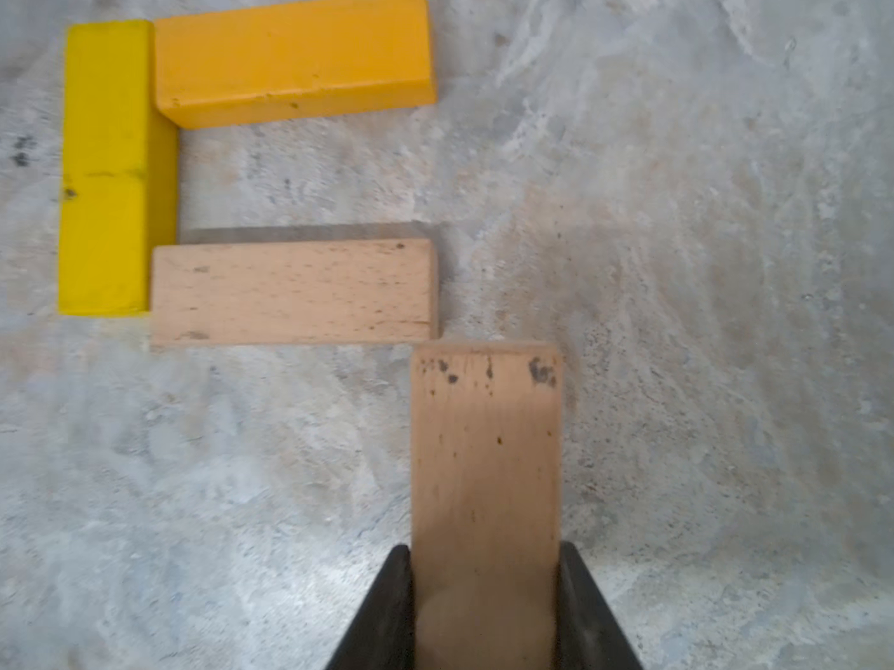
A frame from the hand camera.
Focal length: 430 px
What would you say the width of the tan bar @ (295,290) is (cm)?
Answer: About 3.0 centimeters, judging by the image.
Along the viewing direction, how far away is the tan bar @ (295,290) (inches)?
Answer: About 5.3 inches.
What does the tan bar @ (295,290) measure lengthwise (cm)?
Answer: Looks like 9.2 centimeters.
